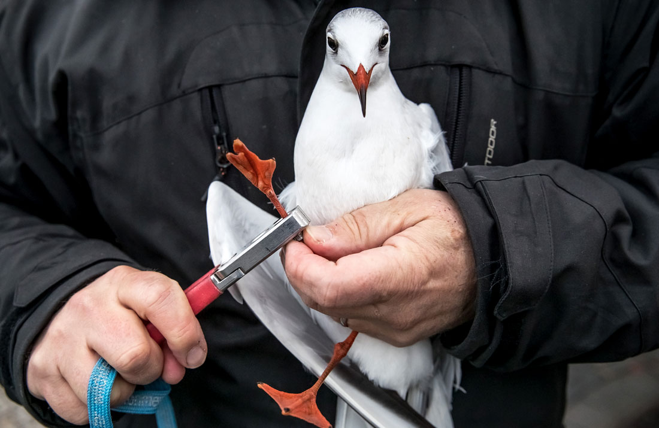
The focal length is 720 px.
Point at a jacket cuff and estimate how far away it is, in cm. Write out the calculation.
Location: (501, 257)
Edges: (495, 366), (507, 168)
Size in pixels = sqrt((507 - 495)**2 + (366 - 168)**2) = 198 px
Real size ~ 12.5 cm
Depth = focal length * real size / size in pixels = 720 * 12.5 / 198 = 45.5 cm
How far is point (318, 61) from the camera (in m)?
0.513
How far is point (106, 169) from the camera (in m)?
0.531
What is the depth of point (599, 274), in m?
0.471
